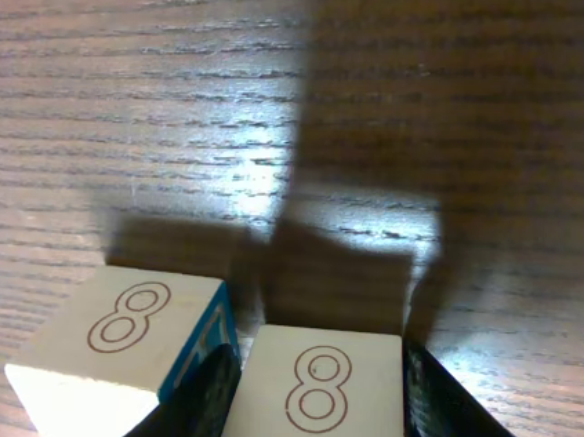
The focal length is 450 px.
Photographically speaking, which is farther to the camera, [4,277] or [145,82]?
[4,277]

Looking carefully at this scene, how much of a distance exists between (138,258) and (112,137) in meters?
0.028

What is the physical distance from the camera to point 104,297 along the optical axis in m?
0.094

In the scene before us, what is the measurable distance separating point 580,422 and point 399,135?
7.4cm

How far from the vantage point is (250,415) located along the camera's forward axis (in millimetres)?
76

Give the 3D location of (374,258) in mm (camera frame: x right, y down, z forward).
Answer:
(16, 7, 83)

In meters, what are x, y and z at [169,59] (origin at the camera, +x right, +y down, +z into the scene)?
(-0.020, -0.026, 0.074)

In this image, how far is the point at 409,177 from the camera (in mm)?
73

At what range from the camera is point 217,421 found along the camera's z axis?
0.075 meters

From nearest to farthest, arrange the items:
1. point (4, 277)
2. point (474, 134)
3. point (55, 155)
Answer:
point (474, 134)
point (55, 155)
point (4, 277)

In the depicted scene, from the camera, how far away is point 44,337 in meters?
0.086

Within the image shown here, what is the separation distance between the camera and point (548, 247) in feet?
0.240

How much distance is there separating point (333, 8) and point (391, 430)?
6.6 centimetres

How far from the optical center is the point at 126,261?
0.101 m

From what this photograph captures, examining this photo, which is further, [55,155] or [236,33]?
[55,155]

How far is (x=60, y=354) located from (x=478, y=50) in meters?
0.086

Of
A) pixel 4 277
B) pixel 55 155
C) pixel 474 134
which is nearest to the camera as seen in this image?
pixel 474 134

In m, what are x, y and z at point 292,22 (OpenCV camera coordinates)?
(0.000, -0.029, 0.066)

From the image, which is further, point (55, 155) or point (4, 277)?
point (4, 277)

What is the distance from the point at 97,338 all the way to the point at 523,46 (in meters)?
0.086

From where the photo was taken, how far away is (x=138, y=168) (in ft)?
0.284

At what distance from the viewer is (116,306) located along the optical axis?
91mm

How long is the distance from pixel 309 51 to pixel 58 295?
8.8cm
